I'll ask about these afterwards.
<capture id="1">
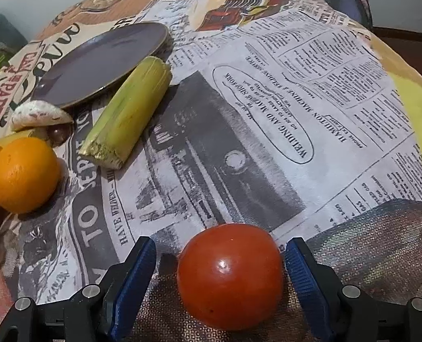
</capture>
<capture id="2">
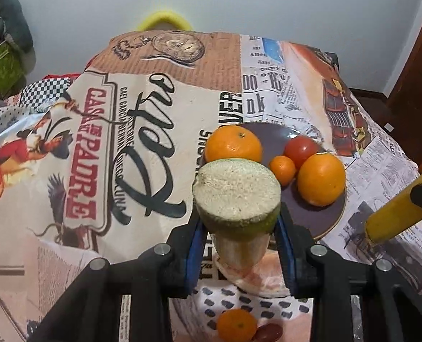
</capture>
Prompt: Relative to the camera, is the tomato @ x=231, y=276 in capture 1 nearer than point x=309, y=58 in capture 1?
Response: Yes.

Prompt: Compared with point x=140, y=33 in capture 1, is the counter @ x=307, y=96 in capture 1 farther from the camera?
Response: No.

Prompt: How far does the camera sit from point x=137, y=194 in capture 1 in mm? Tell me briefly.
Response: Looks like 157 millimetres.

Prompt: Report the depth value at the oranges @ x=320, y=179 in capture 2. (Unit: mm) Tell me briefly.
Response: Depth: 222 millimetres.

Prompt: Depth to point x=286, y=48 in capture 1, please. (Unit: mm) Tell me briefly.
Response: About 217 millimetres.

